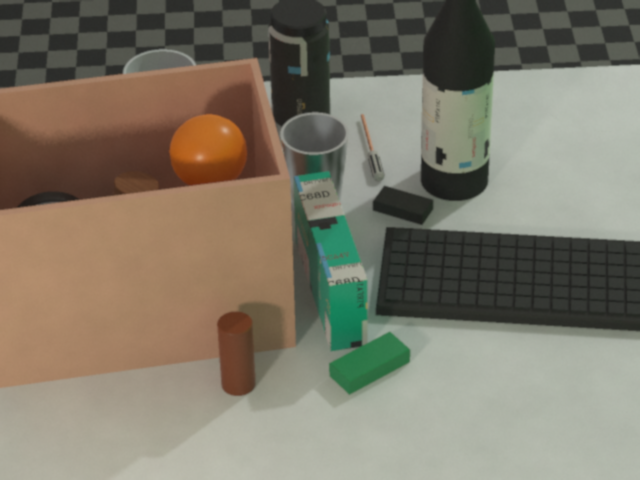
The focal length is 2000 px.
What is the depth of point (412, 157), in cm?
226.5
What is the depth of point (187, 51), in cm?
373.4
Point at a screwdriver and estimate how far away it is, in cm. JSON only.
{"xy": [373, 156], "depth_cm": 224.7}
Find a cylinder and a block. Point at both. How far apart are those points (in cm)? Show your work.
Cylinder: pixel (236, 353), depth ≈ 194.0 cm
Block: pixel (369, 362), depth ≈ 198.5 cm
Difference across the image ≈ 13.1 cm
Depth difference = 198.5 - 194.0 = 4.5 cm
Distance = √(difference across the image² + depth difference²) = √(13.1² + 4.5²) = 13.9 cm
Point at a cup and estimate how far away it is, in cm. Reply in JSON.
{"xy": [315, 147], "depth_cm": 217.8}
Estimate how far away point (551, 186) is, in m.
2.221
